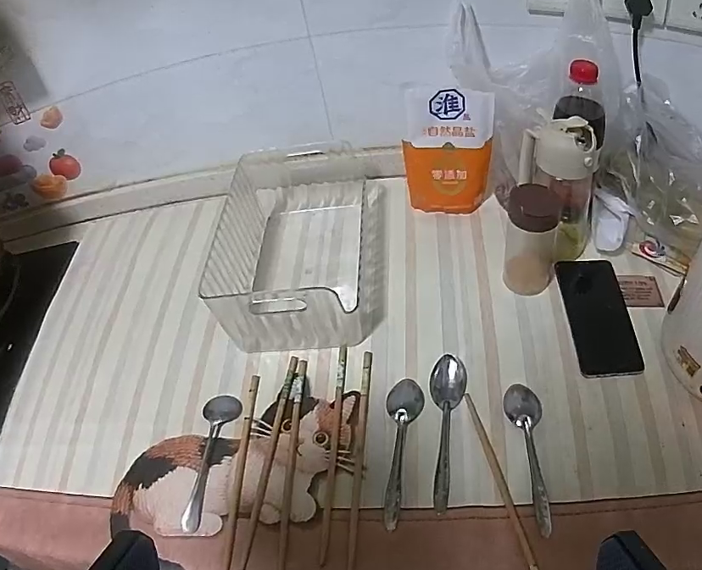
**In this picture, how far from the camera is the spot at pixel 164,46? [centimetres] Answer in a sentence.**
I'd estimate 61.7 centimetres.

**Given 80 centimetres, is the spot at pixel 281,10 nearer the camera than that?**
Yes

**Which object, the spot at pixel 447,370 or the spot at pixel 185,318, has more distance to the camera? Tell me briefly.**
Farther: the spot at pixel 185,318

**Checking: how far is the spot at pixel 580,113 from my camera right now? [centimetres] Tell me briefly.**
53.0 centimetres.

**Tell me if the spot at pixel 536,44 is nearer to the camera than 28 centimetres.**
No

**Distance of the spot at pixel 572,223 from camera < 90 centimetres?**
Yes

